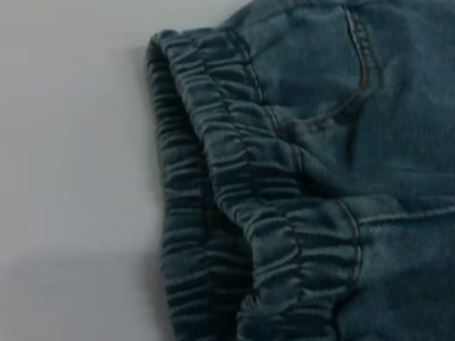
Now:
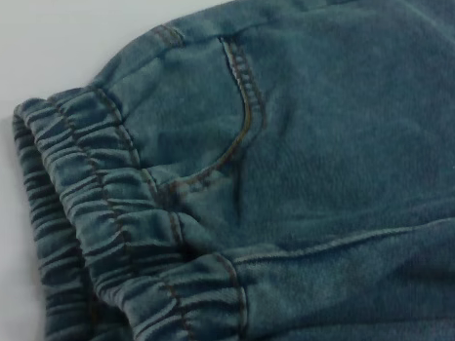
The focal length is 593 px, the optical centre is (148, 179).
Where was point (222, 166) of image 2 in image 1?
[337, 116]
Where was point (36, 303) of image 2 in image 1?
[159, 202]
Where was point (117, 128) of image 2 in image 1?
[245, 66]
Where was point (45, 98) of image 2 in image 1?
[179, 31]
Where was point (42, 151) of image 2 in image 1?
[176, 74]
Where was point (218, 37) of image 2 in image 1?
[342, 5]
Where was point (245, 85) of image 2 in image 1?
[364, 50]
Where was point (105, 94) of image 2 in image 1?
[236, 36]
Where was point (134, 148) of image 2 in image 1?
[258, 86]
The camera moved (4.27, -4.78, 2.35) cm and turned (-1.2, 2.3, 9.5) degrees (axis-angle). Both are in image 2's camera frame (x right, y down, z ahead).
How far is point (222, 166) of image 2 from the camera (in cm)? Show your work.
In image 1: (337, 116)
Lens distortion: small
Corrected for the turn = (337, 116) rotated by (1.2, -2.3, -9.5) degrees = (298, 76)
Parallax in y = 76 - 166 = -90 px
Pixels from centre = 76 - 179 = -103 px
Depth = (focal length * move down - pixels from centre * move ahead) / parallax = (593 * (-4.78) - (-103) * 2.35) / (-90) = (-2834.54 - (-242.05)) / (-90) = -2592.49 / (-90) = 28.8 cm
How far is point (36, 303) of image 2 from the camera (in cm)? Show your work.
In image 1: (159, 202)
Lens distortion: small
Corrected for the turn = (159, 202) rotated by (1.2, -2.3, -9.5) degrees = (138, 189)
Parallax in y = 189 - 303 = -114 px
Pixels from centre = 189 - 179 = 10 px
Depth = (focal length * move down - pixels from centre * move ahead) / parallax = (593 * (-4.78) - 10 * 2.35) / (-114) = (-2834.54 - 23.5) / (-114) = -2858.04 / (-114) = 25.1 cm
